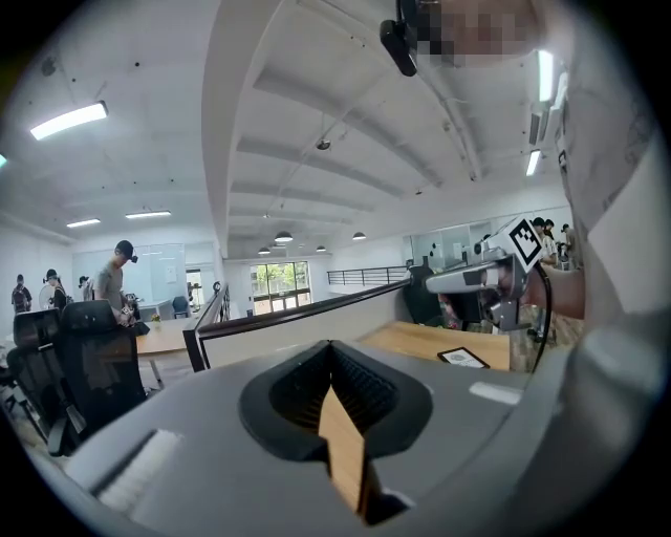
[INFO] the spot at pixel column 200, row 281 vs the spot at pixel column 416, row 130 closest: spot at pixel column 416, row 130
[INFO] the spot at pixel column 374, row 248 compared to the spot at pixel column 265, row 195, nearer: spot at pixel column 265, row 195
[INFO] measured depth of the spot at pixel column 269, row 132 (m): 2.35
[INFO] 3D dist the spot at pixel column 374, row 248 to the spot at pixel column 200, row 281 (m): 7.66
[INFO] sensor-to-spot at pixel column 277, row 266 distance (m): 6.75
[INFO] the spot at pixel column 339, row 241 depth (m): 7.53
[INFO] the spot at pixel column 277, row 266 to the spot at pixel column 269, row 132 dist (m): 5.26
